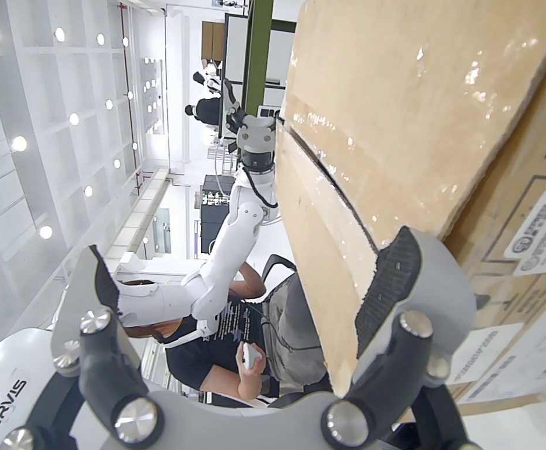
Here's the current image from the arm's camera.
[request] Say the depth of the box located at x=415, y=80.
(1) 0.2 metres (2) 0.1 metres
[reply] (2) 0.1 metres
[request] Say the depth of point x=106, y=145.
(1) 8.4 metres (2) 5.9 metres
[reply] (2) 5.9 metres
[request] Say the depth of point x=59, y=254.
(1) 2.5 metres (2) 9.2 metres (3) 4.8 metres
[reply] (3) 4.8 metres
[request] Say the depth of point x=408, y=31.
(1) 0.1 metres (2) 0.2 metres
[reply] (1) 0.1 metres
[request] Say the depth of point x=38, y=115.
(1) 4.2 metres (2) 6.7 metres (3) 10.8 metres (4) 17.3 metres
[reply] (1) 4.2 metres
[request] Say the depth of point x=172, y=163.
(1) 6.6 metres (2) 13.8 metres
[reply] (1) 6.6 metres
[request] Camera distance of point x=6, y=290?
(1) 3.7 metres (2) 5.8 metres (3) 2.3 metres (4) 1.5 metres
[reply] (1) 3.7 metres
